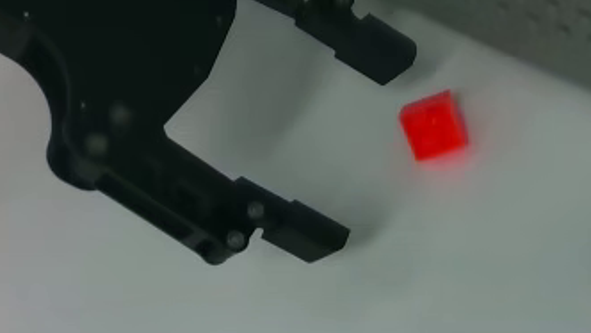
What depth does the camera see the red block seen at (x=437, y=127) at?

32 cm

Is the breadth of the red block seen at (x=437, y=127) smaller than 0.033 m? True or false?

true

